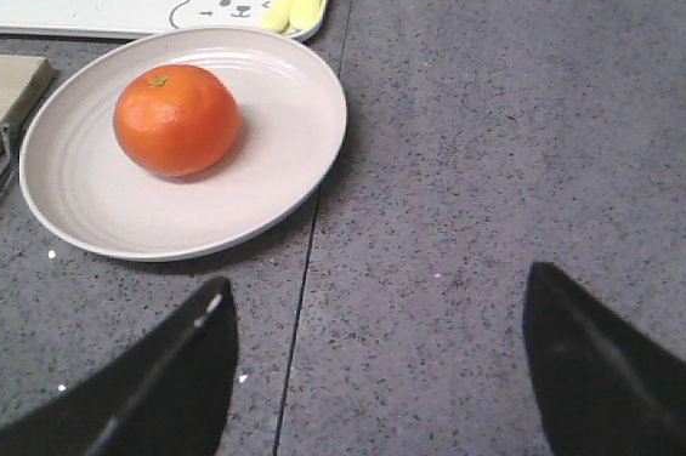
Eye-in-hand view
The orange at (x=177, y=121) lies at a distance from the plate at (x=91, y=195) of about 7.7 cm.
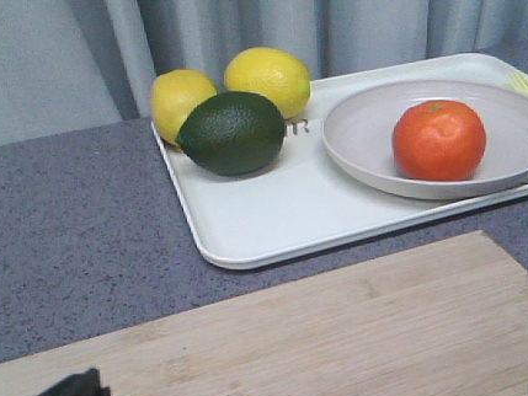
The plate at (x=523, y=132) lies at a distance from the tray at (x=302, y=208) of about 21.6 cm.
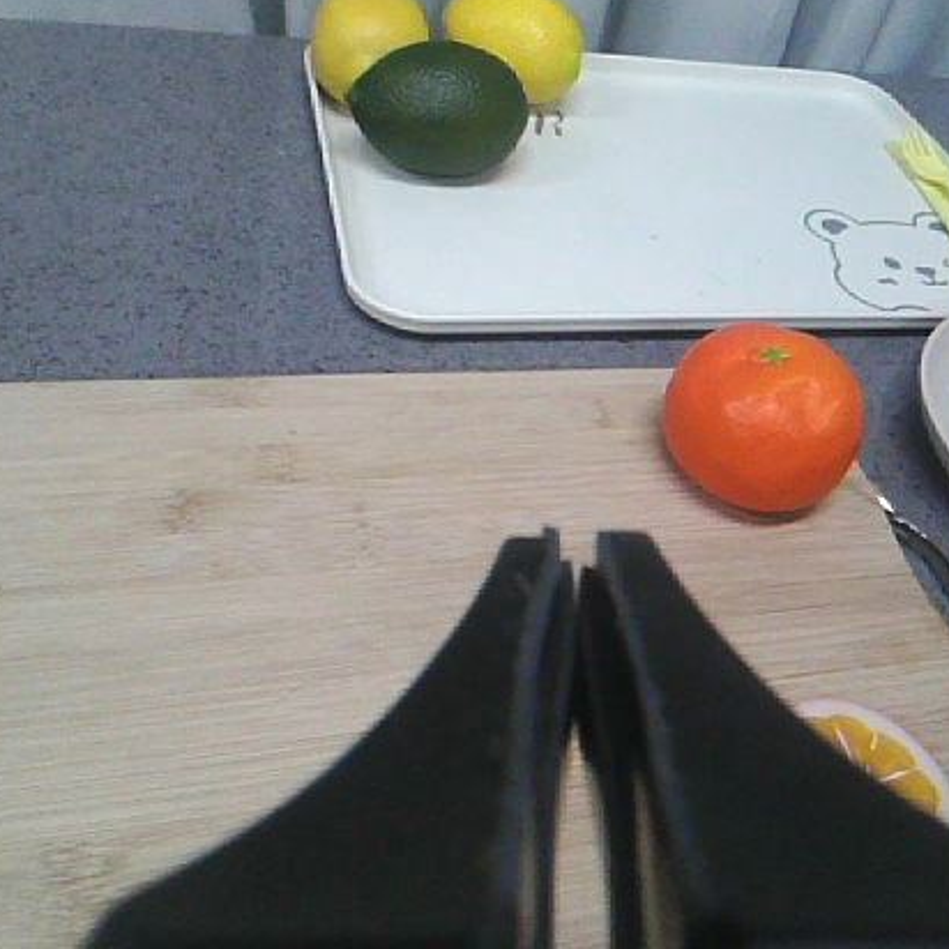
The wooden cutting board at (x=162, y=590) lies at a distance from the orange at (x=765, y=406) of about 20.0 cm.
